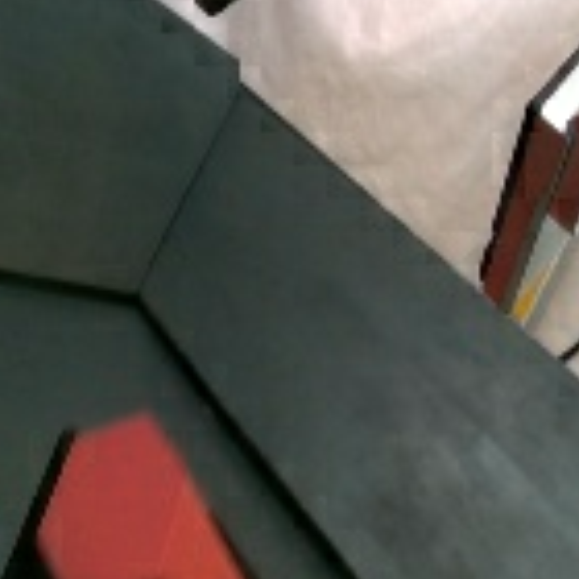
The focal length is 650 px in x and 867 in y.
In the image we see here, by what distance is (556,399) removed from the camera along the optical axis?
451mm

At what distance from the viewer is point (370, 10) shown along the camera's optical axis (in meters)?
0.662

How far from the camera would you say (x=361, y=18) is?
0.666 metres

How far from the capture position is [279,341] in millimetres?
487

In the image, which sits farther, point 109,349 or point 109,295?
point 109,295

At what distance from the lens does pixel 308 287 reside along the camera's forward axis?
0.512m

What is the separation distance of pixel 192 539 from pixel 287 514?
0.932ft

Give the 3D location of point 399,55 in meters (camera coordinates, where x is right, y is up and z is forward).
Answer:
(0.111, 0.177, 0.641)

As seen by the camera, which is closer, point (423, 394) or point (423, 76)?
point (423, 394)

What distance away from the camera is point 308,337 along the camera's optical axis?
488 millimetres

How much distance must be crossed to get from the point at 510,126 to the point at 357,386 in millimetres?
256

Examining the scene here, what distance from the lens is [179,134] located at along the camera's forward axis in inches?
22.48

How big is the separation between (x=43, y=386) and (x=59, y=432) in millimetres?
31

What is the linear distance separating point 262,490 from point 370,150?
318 millimetres

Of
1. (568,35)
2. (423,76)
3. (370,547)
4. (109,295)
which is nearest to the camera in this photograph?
(370,547)

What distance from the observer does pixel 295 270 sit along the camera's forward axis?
20.50 inches

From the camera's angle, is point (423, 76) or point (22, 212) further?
point (423, 76)

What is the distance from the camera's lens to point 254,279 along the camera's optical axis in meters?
0.519

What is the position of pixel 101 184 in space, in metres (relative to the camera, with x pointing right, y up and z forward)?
(-0.142, 0.060, 0.493)

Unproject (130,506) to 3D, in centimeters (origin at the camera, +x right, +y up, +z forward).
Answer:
(-3.4, -3.5, 14.2)

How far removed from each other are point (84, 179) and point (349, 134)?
289 mm

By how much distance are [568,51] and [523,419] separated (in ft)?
0.879

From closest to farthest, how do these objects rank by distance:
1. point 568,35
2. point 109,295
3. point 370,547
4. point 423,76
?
1. point 370,547
2. point 109,295
3. point 568,35
4. point 423,76
